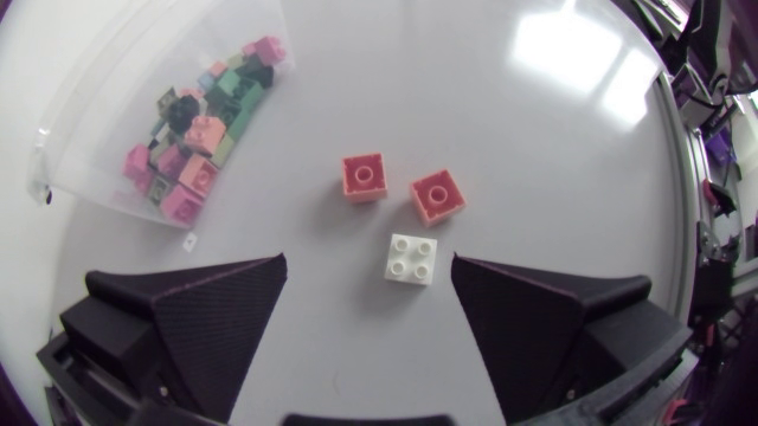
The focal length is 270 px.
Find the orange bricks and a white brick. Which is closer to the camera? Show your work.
Orange bricks: pixel (364, 178), depth: about 20.7 cm
White brick: pixel (412, 257), depth: about 17.5 cm
Depths: 17.5 < 20.7
Answer: white brick
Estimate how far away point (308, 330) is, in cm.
18.2
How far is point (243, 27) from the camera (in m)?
0.19
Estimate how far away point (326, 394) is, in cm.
16.0
